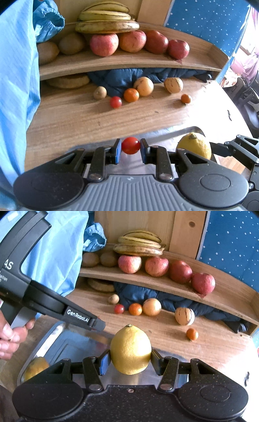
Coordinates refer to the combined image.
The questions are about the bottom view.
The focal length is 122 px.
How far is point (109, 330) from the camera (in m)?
0.267
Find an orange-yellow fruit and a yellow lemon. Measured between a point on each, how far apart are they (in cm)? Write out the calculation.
Orange-yellow fruit: at (36, 366), depth ≈ 13.7 cm
Yellow lemon: at (130, 349), depth ≈ 11.8 cm
Offset in the image plane ≈ 15.2 cm
Depth offset = 13.7 - 11.8 = 1.9 cm
Straight-line distance = √(offset in the image plane² + depth offset²) = √(15.2² + 1.9²) = 15.3 cm
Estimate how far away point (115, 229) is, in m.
0.308
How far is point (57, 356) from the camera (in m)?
0.206
